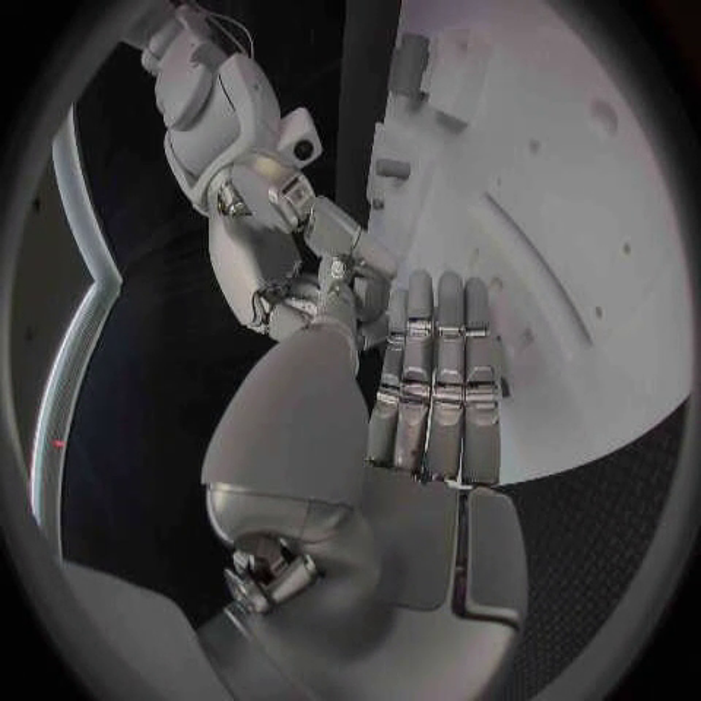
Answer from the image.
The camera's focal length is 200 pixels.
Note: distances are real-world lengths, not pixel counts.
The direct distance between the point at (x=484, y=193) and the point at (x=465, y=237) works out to 3 centimetres.
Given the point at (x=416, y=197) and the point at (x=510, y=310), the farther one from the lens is the point at (x=416, y=197).
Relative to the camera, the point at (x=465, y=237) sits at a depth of 14 centimetres.
